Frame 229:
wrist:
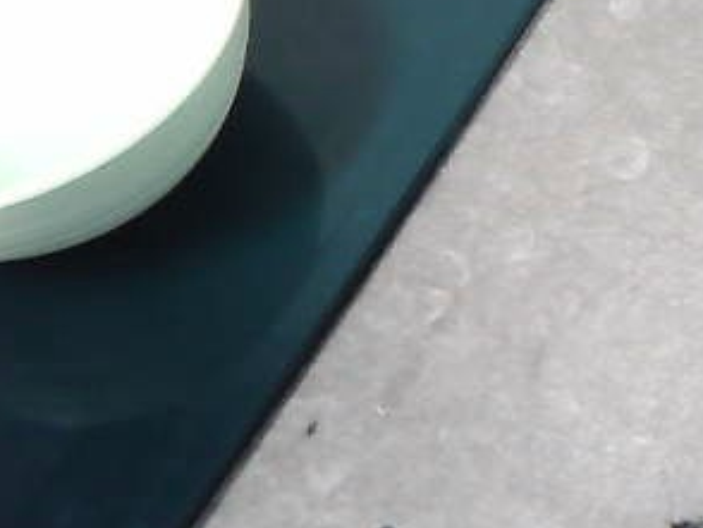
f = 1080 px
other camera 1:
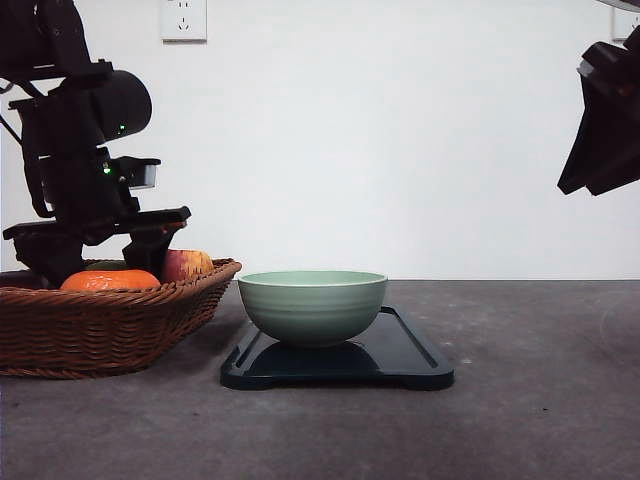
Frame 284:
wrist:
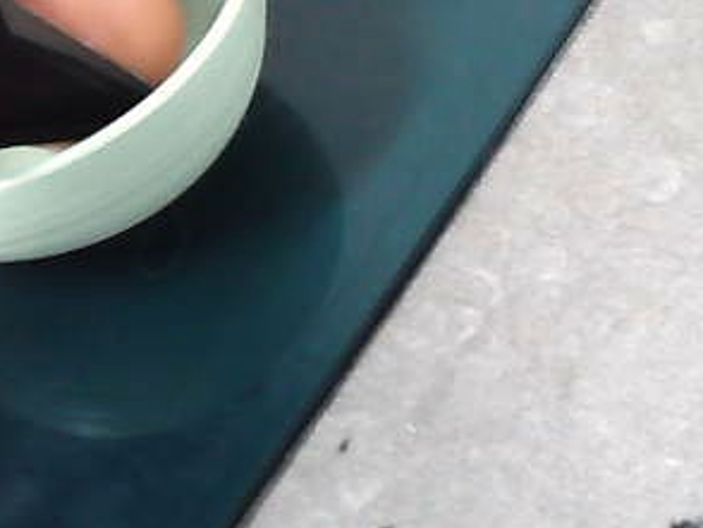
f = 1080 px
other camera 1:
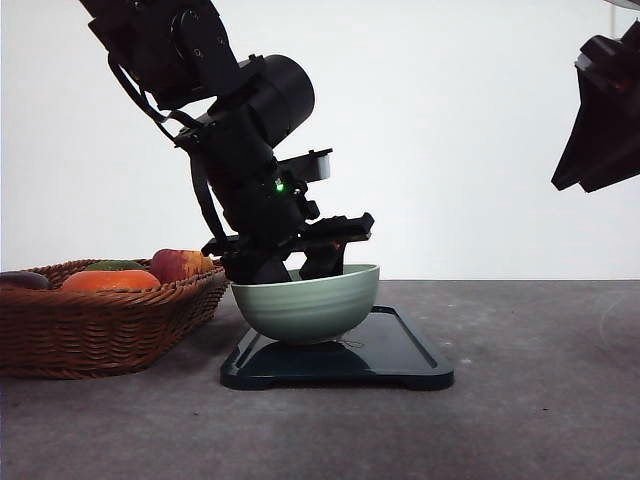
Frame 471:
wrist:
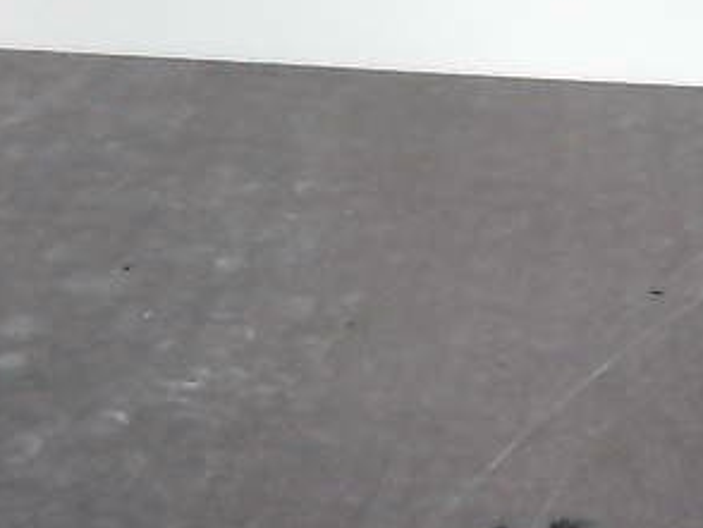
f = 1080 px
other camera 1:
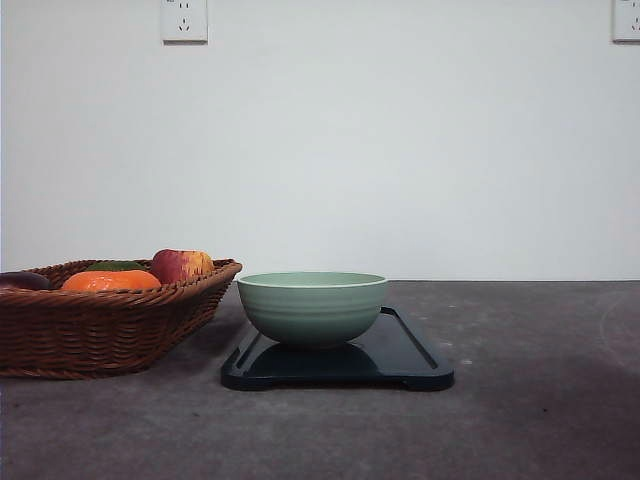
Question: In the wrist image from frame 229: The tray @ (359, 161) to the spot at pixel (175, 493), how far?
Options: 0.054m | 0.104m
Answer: 0.104m

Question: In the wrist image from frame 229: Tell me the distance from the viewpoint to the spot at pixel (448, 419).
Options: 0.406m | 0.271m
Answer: 0.271m

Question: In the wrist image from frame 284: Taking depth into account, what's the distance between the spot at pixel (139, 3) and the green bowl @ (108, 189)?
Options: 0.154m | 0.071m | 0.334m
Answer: 0.071m

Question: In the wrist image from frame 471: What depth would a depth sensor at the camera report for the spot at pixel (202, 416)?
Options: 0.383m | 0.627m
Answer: 0.383m

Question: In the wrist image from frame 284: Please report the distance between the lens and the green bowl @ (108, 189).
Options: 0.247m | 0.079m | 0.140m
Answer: 0.247m

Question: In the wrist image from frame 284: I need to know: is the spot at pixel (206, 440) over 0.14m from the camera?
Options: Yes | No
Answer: Yes

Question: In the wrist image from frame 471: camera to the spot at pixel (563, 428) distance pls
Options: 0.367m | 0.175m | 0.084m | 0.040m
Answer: 0.367m

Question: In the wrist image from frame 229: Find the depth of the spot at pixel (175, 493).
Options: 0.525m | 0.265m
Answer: 0.265m

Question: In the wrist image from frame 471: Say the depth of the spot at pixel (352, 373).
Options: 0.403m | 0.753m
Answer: 0.403m

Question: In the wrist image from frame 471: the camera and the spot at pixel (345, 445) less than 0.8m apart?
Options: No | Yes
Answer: Yes

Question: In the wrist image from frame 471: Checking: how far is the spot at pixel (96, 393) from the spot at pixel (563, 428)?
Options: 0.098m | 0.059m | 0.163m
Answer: 0.163m

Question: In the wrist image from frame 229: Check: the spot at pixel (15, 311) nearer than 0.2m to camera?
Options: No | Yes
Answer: No

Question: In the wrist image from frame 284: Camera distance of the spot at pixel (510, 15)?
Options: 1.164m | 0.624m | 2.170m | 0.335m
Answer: 0.335m

